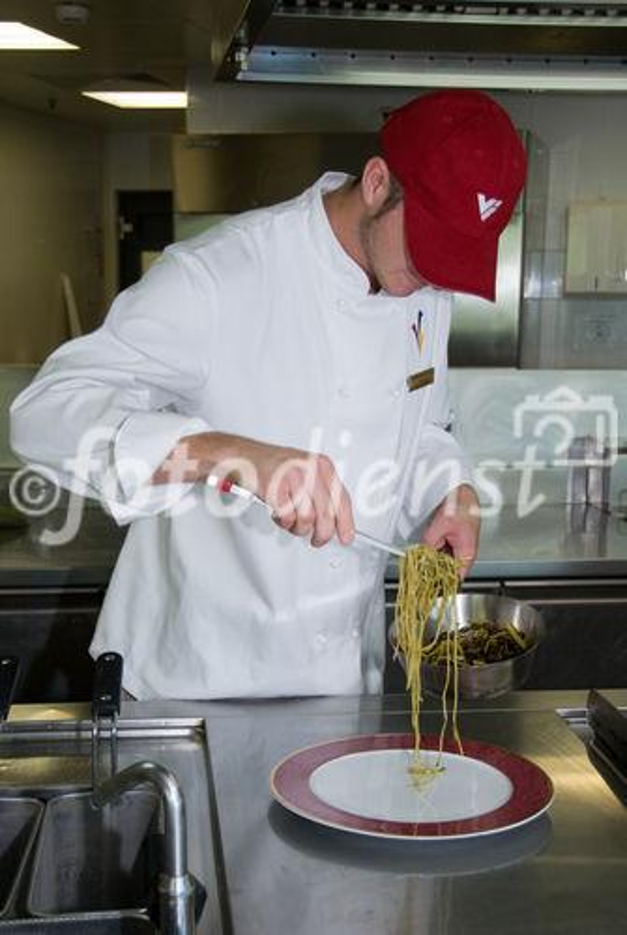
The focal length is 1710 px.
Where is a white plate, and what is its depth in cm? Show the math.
Pixel: (403, 805)
Edges: (272, 782), (549, 793)
Size in pixels = sqrt((549 - 272)**2 + (793 - 782)**2) = 277 px
Actual size ~ 30.2 cm
Distance from the camera = focal length * actual size / size in pixels = 1710 * 30.2 / 277 = 186.4 cm
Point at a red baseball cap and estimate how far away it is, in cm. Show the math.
Pixel: (455, 184)
Edges: (448, 90), (465, 290)
Size in pixels = sqrt((465 - 448)**2 + (290 - 90)**2) = 201 px
Actual size ~ 24.5 cm
Distance from the camera = focal length * actual size / size in pixels = 1710 * 24.5 / 201 = 208.4 cm
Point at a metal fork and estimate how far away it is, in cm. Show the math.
Pixel: (266, 505)
Edges: (206, 481), (403, 554)
Size in pixels = sqrt((403 - 206)**2 + (554 - 481)**2) = 210 px
Actual size ~ 23.9 cm
Distance from the camera = focal length * actual size / size in pixels = 1710 * 23.9 / 210 = 194.6 cm
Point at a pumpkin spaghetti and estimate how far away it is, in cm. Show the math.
Pixel: (410, 640)
Edges: (423, 546), (429, 780)
Size in pixels = sqrt((429 - 423)**2 + (780 - 546)**2) = 234 px
Actual size ~ 29.6 cm
Distance from the camera = focal length * actual size / size in pixels = 1710 * 29.6 / 234 = 216.3 cm
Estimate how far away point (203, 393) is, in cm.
230.3
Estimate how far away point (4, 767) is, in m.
1.99
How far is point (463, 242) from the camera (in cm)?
209.5
